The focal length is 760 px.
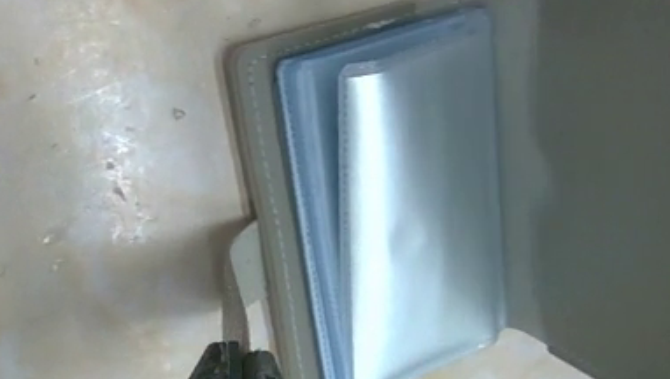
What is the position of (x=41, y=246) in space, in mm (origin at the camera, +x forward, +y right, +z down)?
(157, -64, 12)

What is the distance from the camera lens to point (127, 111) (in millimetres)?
166

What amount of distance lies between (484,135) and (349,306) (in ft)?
0.194

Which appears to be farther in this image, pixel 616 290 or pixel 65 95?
pixel 616 290

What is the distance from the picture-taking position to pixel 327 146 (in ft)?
0.610

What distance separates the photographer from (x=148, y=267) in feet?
0.571

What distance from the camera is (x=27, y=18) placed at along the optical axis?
0.492 ft

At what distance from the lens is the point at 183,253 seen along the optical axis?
0.179 metres

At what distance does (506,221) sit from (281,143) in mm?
76

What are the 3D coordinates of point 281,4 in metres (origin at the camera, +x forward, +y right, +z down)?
(0.186, -0.013, -0.044)

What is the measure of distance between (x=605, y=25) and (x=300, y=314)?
3.87 inches

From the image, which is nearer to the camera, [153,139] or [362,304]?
[153,139]

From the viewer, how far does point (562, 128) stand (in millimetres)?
201

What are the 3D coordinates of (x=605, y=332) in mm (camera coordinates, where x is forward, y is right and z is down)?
(200, 68, 37)

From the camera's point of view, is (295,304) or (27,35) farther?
(295,304)

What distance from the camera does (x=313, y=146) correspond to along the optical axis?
184 mm

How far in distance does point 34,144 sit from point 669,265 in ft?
0.470

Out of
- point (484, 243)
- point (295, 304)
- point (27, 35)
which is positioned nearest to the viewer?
point (27, 35)

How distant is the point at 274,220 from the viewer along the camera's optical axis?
186 mm

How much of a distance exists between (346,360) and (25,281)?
0.087 m

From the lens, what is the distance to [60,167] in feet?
0.518

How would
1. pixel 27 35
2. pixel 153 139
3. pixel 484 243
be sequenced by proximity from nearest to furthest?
pixel 27 35, pixel 153 139, pixel 484 243

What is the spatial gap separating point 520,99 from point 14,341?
0.141 metres
